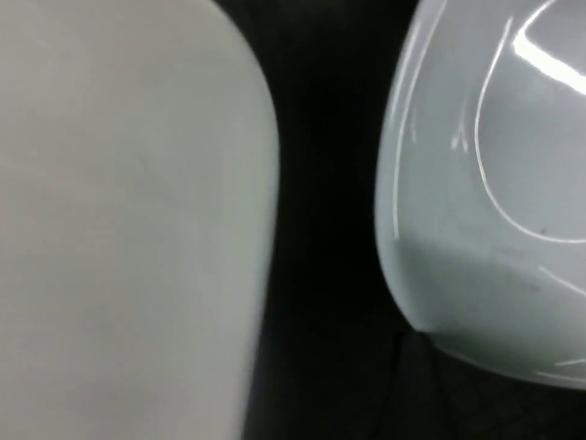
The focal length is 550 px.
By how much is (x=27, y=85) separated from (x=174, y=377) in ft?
0.256

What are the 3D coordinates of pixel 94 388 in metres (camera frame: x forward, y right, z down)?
(0.146, -0.050, 0.043)

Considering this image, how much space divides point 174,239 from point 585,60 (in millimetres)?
111

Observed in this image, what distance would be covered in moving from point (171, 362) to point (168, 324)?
0.41 inches

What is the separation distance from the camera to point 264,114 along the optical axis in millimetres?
131

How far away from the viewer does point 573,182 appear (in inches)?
5.57

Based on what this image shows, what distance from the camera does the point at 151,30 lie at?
12.2 centimetres

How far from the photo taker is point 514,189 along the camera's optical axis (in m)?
0.141

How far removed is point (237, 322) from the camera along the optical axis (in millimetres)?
147

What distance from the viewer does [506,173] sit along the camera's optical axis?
0.460ft

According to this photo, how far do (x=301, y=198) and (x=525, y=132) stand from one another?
0.060m

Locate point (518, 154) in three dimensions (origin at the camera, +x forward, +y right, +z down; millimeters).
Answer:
(139, 58, -17)

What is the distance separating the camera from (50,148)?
0.420ft

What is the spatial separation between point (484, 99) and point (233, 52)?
0.201 ft

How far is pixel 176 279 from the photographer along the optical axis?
0.465 ft

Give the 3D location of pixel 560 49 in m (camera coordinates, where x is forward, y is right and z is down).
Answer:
(0.131, 0.065, -0.042)

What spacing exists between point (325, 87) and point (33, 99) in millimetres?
62

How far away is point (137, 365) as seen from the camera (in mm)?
146
